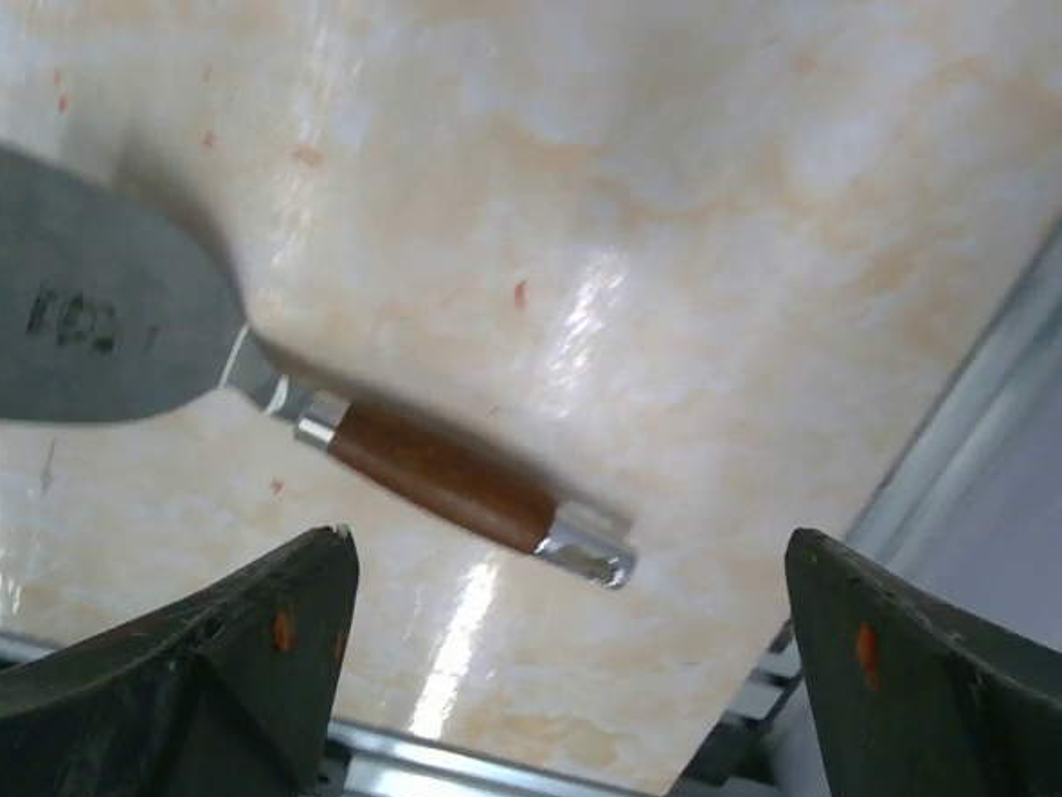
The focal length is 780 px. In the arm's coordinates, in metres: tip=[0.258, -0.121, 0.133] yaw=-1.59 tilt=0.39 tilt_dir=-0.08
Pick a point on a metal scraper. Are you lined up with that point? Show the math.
Metal scraper: at (85, 324)
Where the gripper would land: (563, 333)
Error right in the picture ≈ -0.139 m
Error up in the picture ≈ 0.010 m
Picture right, in the arm's axes = (cos(yaw), sin(yaw)) = (cos(-1.59), sin(-1.59)) = (-0.019, -1.000)
Picture up, in the arm's axes = (-sin(yaw), cos(yaw)) = (1.000, -0.019)
Move = error right × picture right + error up × picture up = -0.139 × (-0.019, -1.000) + 0.010 × (1.000, -0.019) = (0.013, 0.139) m
New position = tip + move = (0.258, -0.121) + (0.013, 0.139) = (0.271, 0.018) m
Distance to move = √(0.013² + 0.139²) = 0.140 m
Lined up (within 0.02 m)? 0.140 ≥ 0.02, so no
